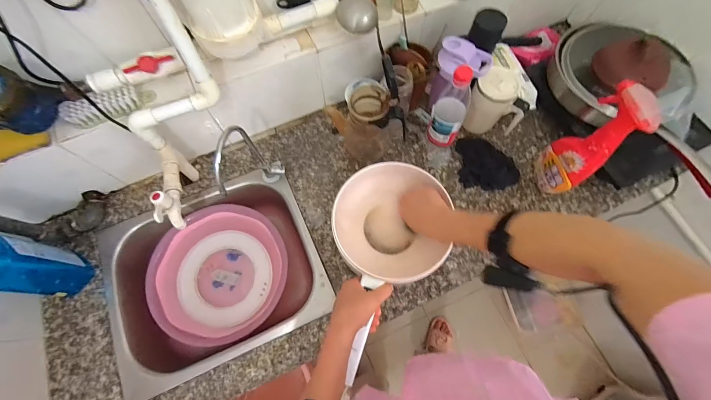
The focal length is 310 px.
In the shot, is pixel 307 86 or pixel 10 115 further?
pixel 307 86

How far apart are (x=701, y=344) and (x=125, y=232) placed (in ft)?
2.901

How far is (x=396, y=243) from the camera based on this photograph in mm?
622

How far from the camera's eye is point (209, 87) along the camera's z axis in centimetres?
53.0

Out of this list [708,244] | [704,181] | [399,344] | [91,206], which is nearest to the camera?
[704,181]

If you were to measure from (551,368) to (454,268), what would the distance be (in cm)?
93.4

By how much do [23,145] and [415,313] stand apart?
1.345 metres

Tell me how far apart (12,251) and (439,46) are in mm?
858

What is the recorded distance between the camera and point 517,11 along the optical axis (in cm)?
96.1

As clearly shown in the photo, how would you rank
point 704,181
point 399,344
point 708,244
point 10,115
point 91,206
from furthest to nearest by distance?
point 399,344 → point 708,244 → point 91,206 → point 704,181 → point 10,115

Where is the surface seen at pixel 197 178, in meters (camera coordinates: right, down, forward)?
(-0.374, -0.052, 0.727)

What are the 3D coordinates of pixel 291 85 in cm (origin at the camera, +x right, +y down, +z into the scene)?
(-14.3, -25.6, 68.7)

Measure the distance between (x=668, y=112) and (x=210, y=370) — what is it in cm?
104.2

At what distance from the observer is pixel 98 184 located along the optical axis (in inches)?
27.58

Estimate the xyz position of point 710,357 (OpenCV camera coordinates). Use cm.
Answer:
(19.8, 8.8, 17.1)

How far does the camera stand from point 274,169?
2.265 ft

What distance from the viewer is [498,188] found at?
0.706m

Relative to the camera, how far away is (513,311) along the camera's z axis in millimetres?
1310

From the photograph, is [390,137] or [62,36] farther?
[390,137]

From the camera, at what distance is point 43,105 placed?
49.3cm

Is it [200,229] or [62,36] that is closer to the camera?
[62,36]

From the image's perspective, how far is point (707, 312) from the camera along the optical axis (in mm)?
191

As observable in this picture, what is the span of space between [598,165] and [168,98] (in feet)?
2.683
